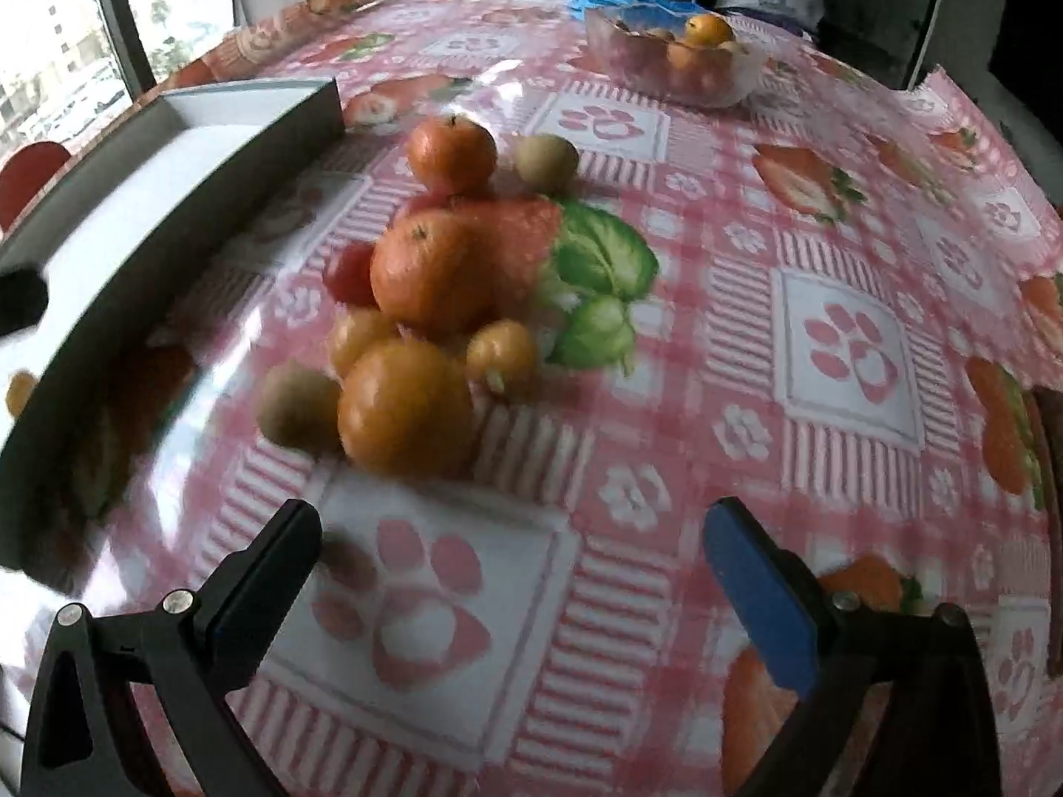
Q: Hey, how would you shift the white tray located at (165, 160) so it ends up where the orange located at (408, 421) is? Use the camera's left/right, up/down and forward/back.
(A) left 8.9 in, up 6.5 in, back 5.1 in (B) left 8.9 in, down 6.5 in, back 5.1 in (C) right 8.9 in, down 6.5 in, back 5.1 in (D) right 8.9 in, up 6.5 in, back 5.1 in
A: (C)
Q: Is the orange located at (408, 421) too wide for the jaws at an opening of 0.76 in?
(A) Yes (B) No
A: (A)
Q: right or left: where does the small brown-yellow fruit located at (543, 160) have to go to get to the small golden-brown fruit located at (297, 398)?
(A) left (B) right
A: (A)
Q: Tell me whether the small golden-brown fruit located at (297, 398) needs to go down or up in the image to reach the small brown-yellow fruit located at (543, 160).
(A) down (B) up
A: (B)
